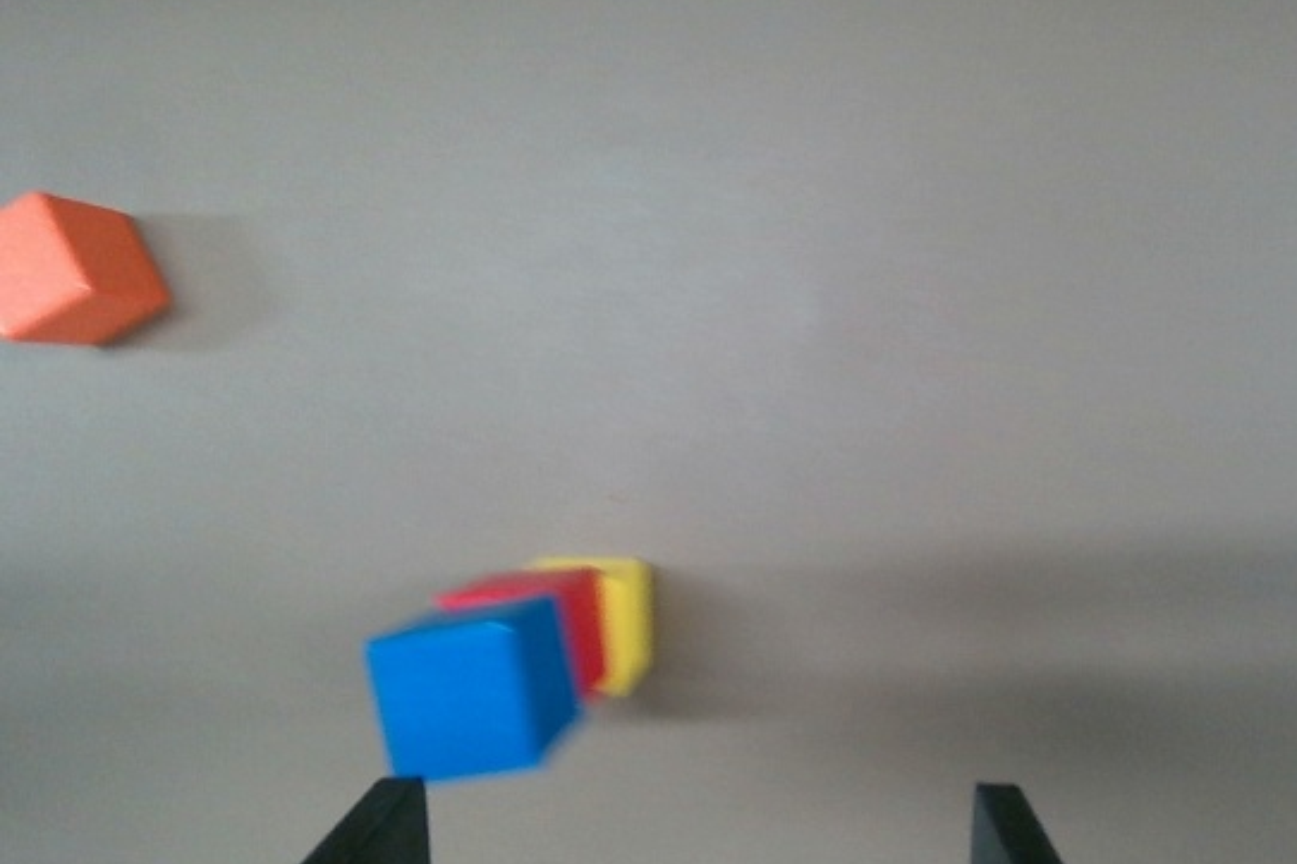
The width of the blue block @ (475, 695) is 62 mm.
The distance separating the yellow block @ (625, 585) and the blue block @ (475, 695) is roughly 117 mm.
